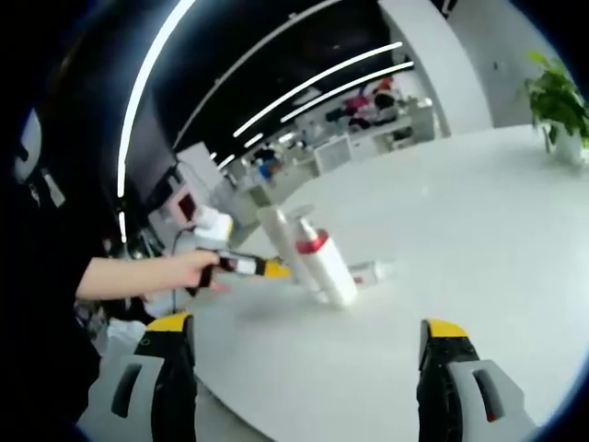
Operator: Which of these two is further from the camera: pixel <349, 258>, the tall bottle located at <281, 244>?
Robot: Pixel <349, 258> is the farther one.
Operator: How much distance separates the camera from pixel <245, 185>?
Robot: It's roughly 139.2 inches from the lens.
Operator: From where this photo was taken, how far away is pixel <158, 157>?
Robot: Pixel <158, 157> sits about 22.6 inches away.
